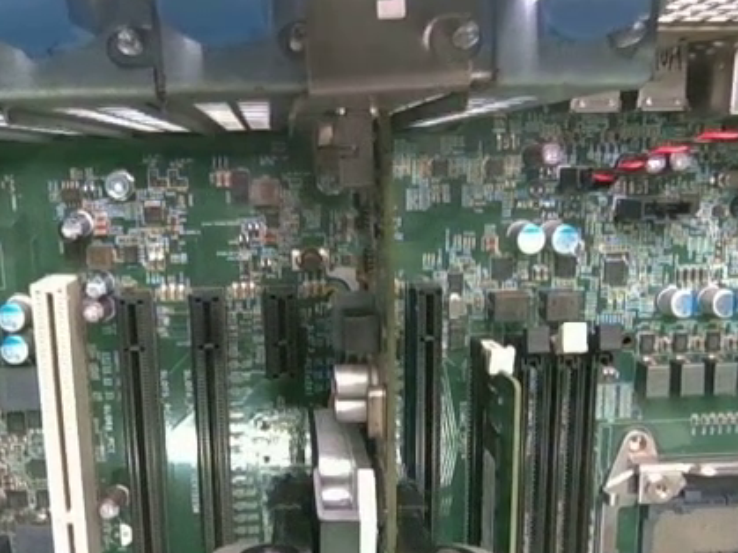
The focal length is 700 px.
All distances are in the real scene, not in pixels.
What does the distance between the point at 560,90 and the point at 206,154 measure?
0.12m

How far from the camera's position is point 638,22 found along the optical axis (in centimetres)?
8.2

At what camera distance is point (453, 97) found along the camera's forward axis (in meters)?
0.10

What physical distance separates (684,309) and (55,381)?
181mm

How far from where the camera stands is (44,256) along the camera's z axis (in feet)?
0.61

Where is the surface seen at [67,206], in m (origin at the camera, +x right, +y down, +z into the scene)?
(-0.084, -0.019, 0.186)

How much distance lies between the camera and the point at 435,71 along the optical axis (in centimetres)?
8.7

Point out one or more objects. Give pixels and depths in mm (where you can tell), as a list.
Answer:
- CPU socket (705, 530): 227 mm
- green motherboard (221, 229): 193 mm
- metal bracket (346, 64): 85 mm
- gpu (346, 485)

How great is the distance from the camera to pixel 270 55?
3.29 inches

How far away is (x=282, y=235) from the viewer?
7.70 inches

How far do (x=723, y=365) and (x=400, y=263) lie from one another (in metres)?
0.10

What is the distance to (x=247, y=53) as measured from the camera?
8.3 centimetres

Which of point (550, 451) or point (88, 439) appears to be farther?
point (550, 451)

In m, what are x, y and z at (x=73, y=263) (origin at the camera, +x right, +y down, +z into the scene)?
(-0.083, -0.004, 0.188)

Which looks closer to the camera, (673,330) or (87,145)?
(87,145)

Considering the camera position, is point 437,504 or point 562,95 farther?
point 437,504

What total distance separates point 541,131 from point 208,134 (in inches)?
3.69

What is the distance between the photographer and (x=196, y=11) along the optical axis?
0.235ft
